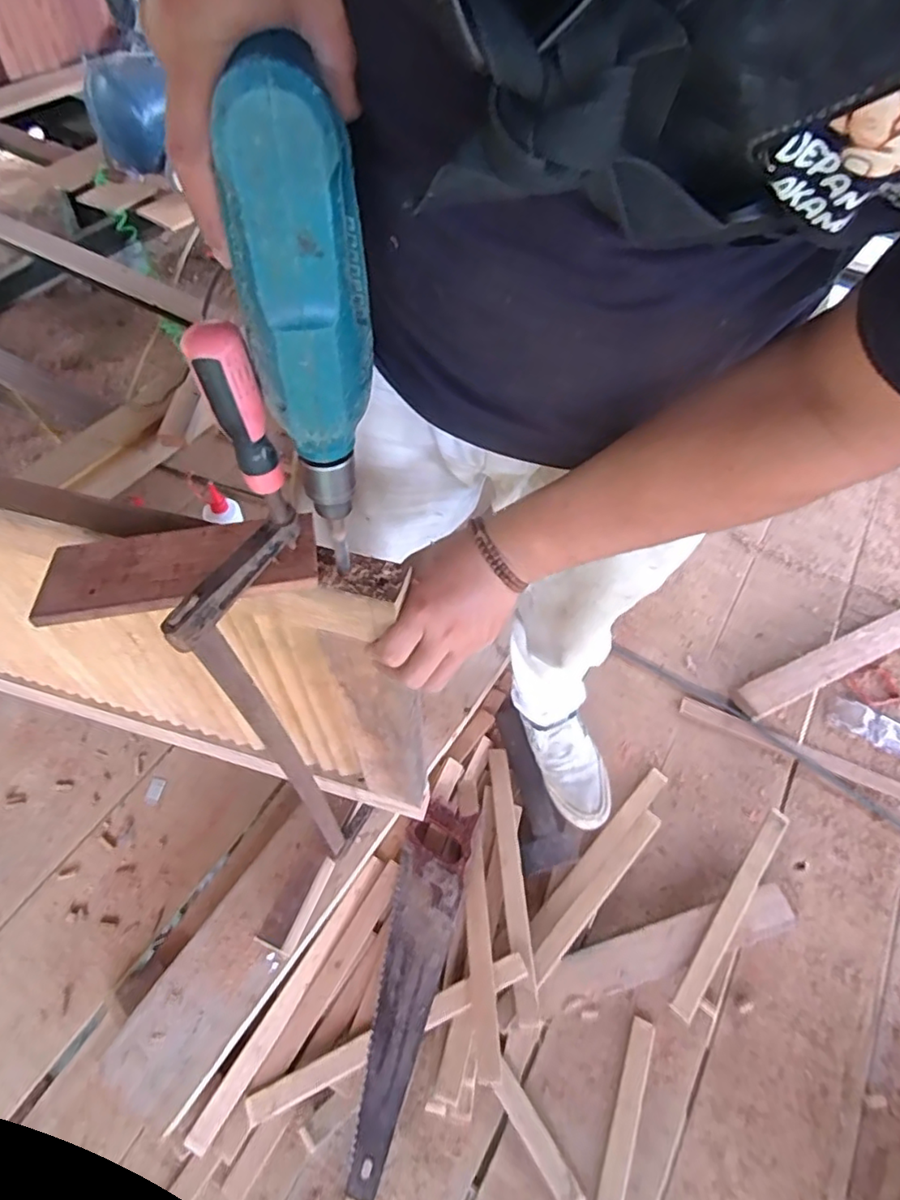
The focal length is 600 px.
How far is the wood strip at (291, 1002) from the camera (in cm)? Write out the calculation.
Edges: (378, 859), (190, 1154)
Real size ≈ 48.5 cm
Size in the image = sqrt((378 - 190)^2 + (1154 - 859)^2) = 350 px
Depth = focal length * real size / size in the image = 600 * 48.5 / 350 = 83.1 cm
